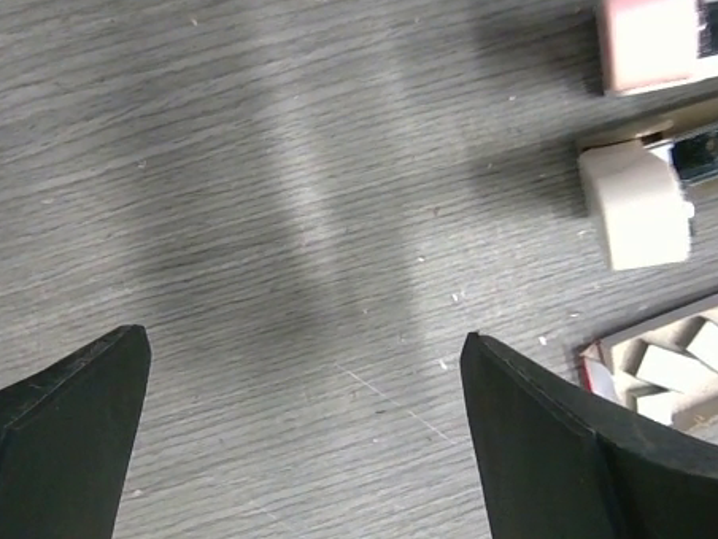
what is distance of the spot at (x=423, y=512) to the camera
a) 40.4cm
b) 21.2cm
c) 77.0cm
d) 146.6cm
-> b
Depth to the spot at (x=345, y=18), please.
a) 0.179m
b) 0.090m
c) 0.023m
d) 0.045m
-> a
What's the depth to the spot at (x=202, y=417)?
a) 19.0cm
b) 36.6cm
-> a
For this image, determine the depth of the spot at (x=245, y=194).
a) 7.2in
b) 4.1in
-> a
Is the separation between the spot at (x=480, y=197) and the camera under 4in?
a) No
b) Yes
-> a
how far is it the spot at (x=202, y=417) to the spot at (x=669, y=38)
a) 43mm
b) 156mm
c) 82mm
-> b
